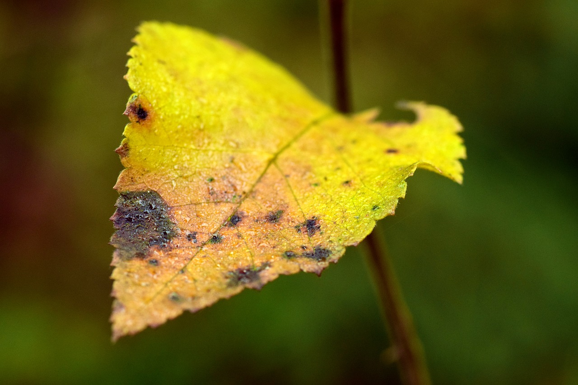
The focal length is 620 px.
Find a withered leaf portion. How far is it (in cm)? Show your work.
Pixel: (247, 175)
Edges: (117, 207), (458, 123)
Span in the image = √((458 - 117)² + (207 - 123)²) = 351 px
Physical span ≈ 4.8 cm
Depth = focal length × physical span / span in the image = 620 × 4.8 / 351 = 8.5 cm
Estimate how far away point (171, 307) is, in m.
0.070
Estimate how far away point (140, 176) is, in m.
0.081
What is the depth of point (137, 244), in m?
0.075
